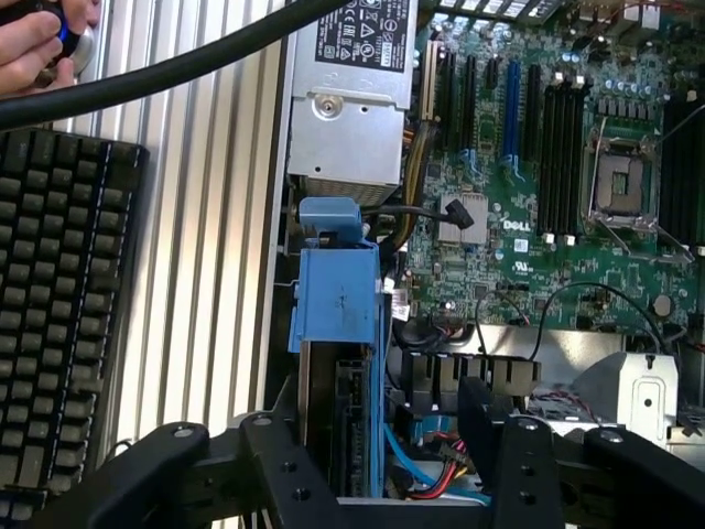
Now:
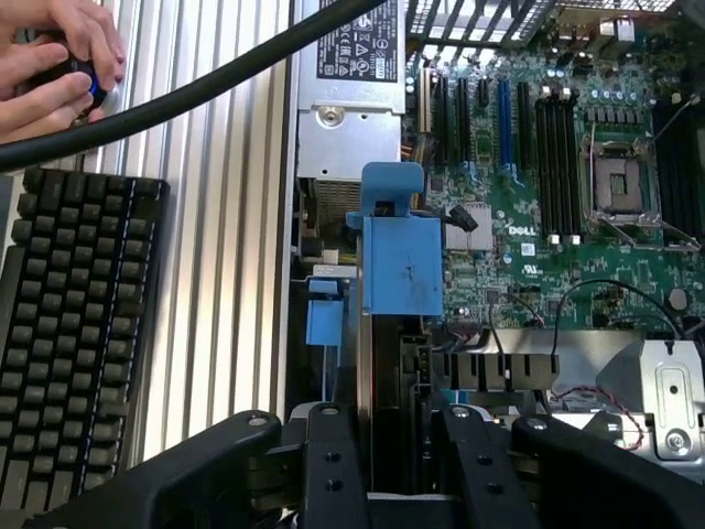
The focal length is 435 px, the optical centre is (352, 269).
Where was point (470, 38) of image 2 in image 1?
[485, 9]
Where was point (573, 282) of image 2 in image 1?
[562, 282]
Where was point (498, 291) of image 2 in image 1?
[486, 287]
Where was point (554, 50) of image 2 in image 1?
[572, 31]
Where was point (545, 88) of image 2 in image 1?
[558, 74]
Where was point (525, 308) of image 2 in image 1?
[512, 305]
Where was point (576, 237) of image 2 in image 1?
[571, 238]
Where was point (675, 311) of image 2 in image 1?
[658, 317]
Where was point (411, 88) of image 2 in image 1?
[416, 63]
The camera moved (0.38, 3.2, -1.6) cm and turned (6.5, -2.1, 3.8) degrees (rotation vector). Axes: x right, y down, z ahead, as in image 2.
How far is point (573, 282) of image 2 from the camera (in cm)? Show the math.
Match in image 1: (562, 282)
Lens distortion: small
Corrected for the turn = (562, 282) rotated by (-6.5, 2.1, -3.8) degrees = (586, 318)
Parallax in y = 318 - 282 = 36 px
Pixels from centre = 318 - 269 = 49 px
Depth = (focal length · move down - pixels from centre · move ahead) / parallax = (435 · 3.2 - 49 · (-1.6)) / 36 = (1392 - (-78.4)) / 36 = 1470.4 / 36 = 40.8 cm
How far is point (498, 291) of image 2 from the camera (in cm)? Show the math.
Match in image 1: (486, 287)
Lens distortion: small
Corrected for the turn = (486, 287) rotated by (-6.5, 2.1, -3.8) degrees = (508, 328)
Parallax in y = 328 - 291 = 37 px
Pixels from centre = 328 - 269 = 59 px
Depth = (focal length · move down - pixels from centre · move ahead) / parallax = (435 · 3.2 - 59 · (-1.6)) / 37 = (1392 - (-94.4)) / 37 = 1486.4 / 37 = 40.2 cm
